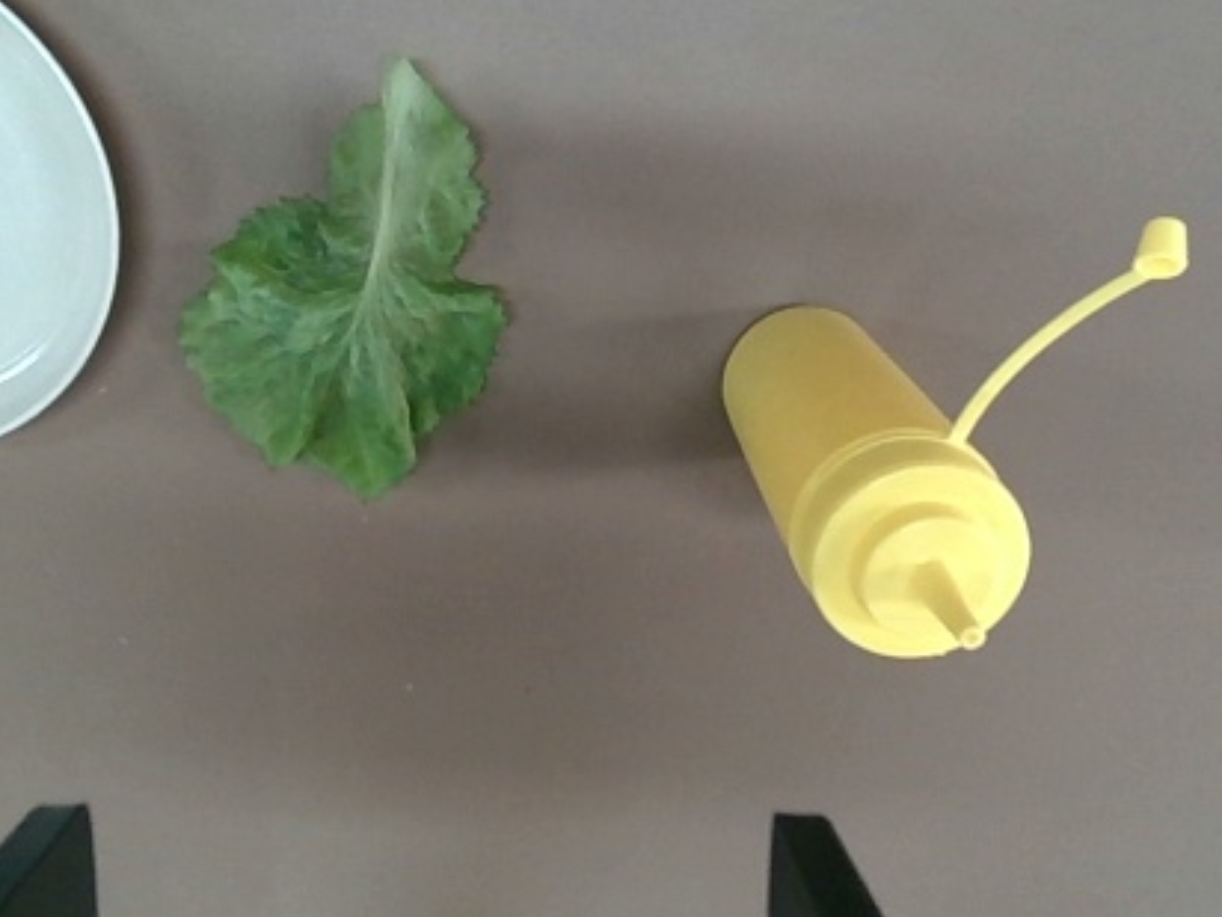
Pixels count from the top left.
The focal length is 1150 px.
If the leaf slides right in the image, does the sideways gap between it and the yellow bottle at (906, 535) get smaller?
Yes.
If the yellow bottle at (906, 535) were put where the leaf is and the leaf where the yellow bottle at (906, 535) is, would the leaf be moving away from the camera?
No.
Suppose you tipped the photo onto its side so its top edge faced right. Which of the yellow bottle at (906, 535) or the leaf would sit nearer the right edge?
The leaf.
If I tell someone to run a cable straight from the camera to one object, which needs less cable, the yellow bottle at (906, 535) or the leaf?
The yellow bottle.
Tallying items from right to left across the image, does the yellow bottle at (906, 535) get tallied before the leaf?
Yes.
